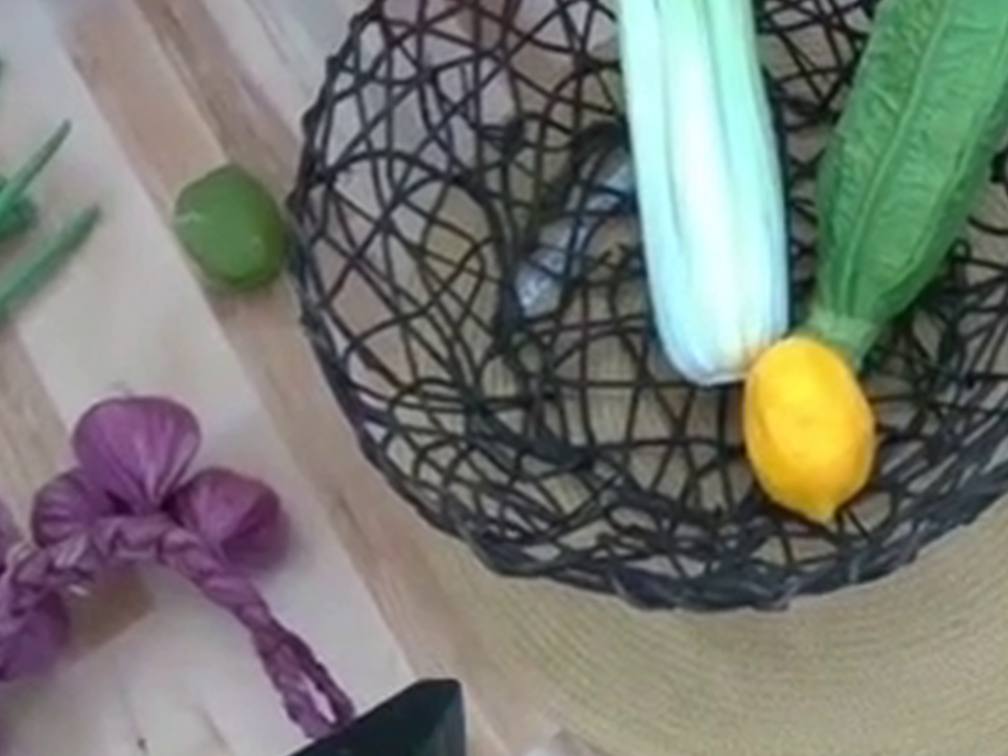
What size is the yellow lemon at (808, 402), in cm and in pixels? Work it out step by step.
Real size: about 6.8 cm
Edges: (808, 337), (808, 516)
Size in pixels = 516 - 337 = 179 px
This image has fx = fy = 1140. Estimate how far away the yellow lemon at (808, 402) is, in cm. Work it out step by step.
Depth = focal length * real size / size in pixels = 1140 * 6.8 / 179 = 43.3 cm
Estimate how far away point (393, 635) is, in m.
0.496
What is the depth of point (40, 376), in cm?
54.7
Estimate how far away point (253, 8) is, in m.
0.577
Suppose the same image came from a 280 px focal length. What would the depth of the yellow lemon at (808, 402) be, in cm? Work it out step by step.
Depth = focal length * real size / size in pixels = 280 * 6.8 / 179 = 10.6 cm
